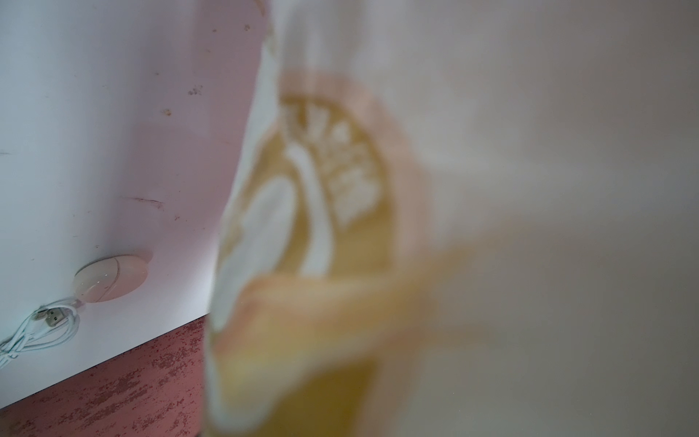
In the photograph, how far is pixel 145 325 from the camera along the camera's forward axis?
363 mm

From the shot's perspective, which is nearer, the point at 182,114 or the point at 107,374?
the point at 182,114

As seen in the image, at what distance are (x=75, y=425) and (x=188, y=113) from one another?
1.660 ft

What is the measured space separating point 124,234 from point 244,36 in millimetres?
181

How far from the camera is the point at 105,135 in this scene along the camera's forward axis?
0.463 ft

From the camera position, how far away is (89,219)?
6.94 inches

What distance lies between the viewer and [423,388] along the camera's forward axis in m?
0.062

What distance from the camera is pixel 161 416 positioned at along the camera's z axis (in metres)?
0.423

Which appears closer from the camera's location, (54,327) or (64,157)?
(64,157)

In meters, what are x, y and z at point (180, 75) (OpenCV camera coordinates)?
(-0.095, -0.075, 0.141)

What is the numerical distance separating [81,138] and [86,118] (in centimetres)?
1.3

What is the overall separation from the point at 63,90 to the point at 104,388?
503 millimetres

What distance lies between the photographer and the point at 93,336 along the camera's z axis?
0.977 ft

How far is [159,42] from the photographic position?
0.407ft

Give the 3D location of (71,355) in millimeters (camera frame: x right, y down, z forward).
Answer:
(-338, 163, 302)

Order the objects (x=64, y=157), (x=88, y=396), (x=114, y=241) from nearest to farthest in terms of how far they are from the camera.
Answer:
(x=64, y=157), (x=114, y=241), (x=88, y=396)

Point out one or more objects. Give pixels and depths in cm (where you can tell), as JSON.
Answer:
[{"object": "pink disc", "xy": [109, 278], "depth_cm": 20.8}, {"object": "bag", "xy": [492, 151]}]

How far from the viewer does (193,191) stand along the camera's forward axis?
0.712 ft
